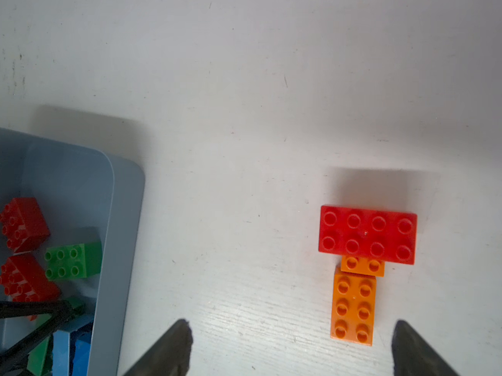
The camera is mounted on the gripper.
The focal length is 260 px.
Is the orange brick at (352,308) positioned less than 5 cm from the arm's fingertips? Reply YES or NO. NO.
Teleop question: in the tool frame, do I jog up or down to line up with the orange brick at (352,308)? Down.
